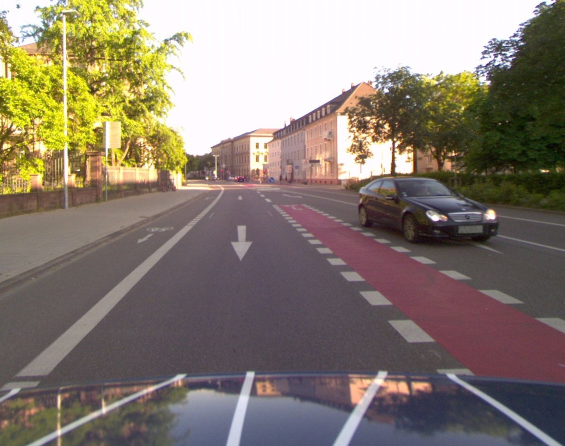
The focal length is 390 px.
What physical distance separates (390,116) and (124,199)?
66.8 ft

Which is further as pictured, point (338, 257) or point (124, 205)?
point (124, 205)

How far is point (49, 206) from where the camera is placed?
15.4 metres

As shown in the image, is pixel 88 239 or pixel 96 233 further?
pixel 96 233

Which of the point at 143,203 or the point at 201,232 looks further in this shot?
the point at 143,203

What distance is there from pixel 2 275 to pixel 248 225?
7.50 meters

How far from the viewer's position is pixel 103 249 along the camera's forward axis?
8903 mm

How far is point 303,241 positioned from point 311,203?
37.4ft

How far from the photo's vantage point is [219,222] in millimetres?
13777

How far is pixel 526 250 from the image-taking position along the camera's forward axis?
858cm

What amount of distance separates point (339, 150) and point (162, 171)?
32481 mm

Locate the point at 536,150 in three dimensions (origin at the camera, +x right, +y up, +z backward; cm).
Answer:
(1726, 512, -2802)

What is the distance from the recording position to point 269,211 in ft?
57.6

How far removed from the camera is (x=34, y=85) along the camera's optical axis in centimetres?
1497

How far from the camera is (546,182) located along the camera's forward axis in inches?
959

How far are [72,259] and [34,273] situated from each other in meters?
1.10

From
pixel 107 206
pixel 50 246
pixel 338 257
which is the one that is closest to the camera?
pixel 338 257

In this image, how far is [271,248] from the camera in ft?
29.0

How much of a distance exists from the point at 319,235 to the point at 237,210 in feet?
26.8

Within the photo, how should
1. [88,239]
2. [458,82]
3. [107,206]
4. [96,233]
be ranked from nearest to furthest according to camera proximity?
[88,239] < [96,233] < [107,206] < [458,82]

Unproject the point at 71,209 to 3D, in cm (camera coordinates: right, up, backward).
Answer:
(-955, 60, -1694)

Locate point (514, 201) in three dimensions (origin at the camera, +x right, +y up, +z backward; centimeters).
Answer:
(1072, 112, -1921)

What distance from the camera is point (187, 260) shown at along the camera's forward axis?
24.9 feet
